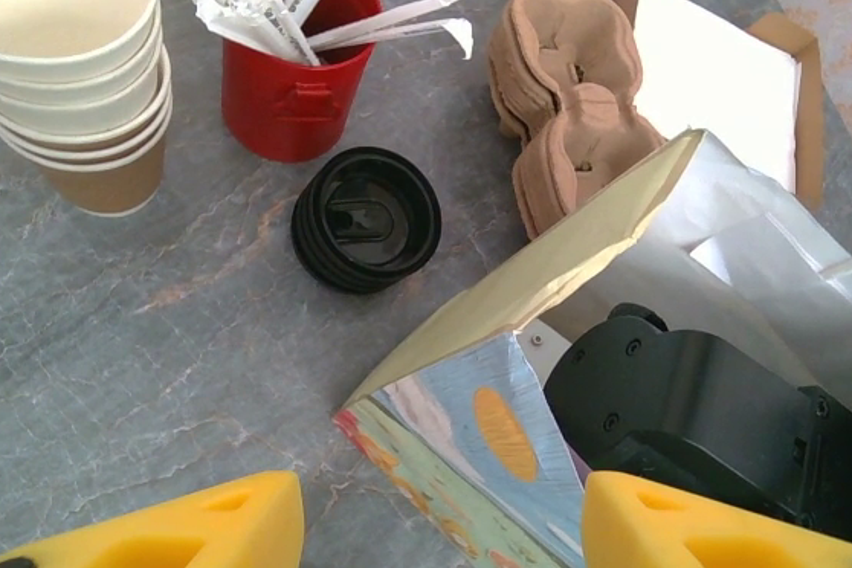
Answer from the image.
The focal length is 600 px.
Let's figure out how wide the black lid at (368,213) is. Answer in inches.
3.9

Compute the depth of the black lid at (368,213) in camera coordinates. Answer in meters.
0.399

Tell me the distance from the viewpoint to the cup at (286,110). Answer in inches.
14.6

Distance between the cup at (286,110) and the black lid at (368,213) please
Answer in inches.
3.2

